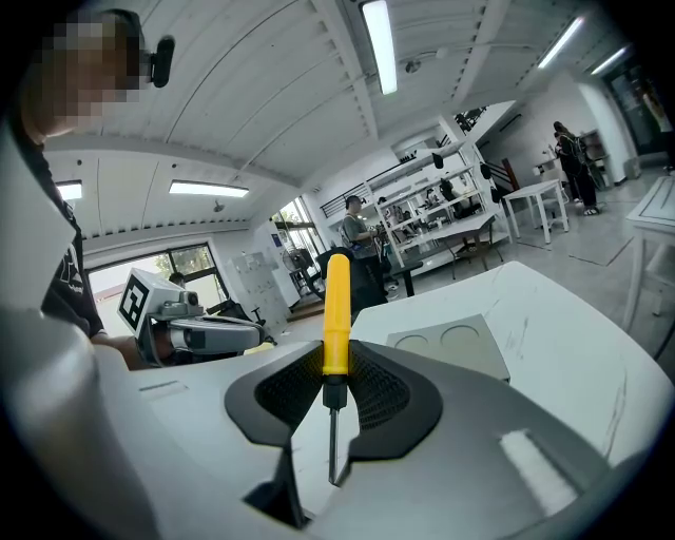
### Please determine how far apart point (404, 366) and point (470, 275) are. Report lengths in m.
The distance of point (404, 366) from point (470, 275) is about 2.47 m.

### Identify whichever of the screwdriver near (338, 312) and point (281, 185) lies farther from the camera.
Of the screwdriver near (338, 312) and point (281, 185), the more remote from the camera is point (281, 185).

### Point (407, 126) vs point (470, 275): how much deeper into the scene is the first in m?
The depth of point (407, 126) exceeds that of point (470, 275) by 0.56 m.

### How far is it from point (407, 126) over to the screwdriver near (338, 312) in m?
Point (407, 126) and the screwdriver near (338, 312) are 3.75 m apart.

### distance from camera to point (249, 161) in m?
The camera is separated from point (249, 161) by 1.85 m.

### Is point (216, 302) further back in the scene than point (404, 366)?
Yep

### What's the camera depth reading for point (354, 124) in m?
The range from the camera to point (354, 124) is 2.22 m.

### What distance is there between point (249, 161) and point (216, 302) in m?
Measured point to point, point (249, 161) and point (216, 302) are 2.99 m apart.

